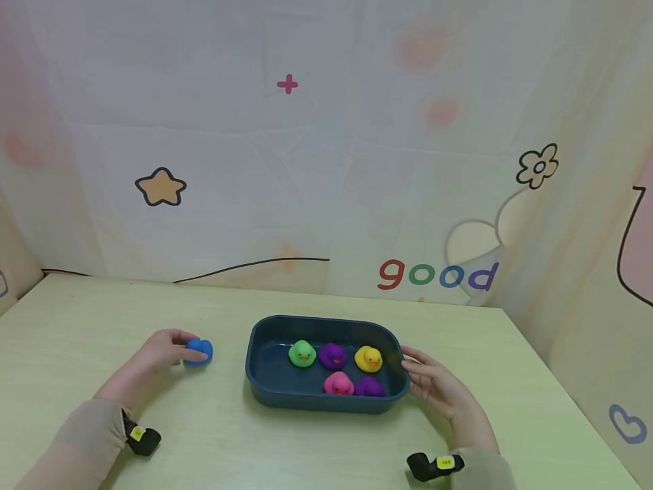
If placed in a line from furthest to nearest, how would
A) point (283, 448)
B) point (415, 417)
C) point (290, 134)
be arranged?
point (290, 134) > point (415, 417) > point (283, 448)

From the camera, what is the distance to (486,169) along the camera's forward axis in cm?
67.9

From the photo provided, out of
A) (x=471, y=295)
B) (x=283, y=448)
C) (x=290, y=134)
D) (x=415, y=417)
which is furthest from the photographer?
(x=471, y=295)

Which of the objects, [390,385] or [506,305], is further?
[506,305]

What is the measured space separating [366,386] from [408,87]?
549mm

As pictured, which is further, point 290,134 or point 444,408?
point 290,134

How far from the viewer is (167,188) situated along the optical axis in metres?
0.625

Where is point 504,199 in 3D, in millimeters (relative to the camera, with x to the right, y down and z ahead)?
(342, -97, 706)

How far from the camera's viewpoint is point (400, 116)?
627mm

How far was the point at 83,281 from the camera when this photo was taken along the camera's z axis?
702 mm

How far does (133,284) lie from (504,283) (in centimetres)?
80.2

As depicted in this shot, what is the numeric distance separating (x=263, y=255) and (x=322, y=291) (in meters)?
0.160

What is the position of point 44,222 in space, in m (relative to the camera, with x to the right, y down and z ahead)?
(-0.559, -0.049, 0.646)

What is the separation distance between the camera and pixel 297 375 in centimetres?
57.5

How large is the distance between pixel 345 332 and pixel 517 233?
0.420 meters

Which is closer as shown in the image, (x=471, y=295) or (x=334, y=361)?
(x=334, y=361)

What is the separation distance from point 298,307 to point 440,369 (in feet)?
0.997

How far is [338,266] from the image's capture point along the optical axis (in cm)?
75.2

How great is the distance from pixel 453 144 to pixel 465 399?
0.469m

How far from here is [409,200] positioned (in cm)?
69.7

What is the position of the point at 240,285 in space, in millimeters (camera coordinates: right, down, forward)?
(-189, 99, 752)

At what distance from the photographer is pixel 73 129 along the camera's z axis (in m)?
0.570

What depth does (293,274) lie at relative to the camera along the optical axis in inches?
29.78
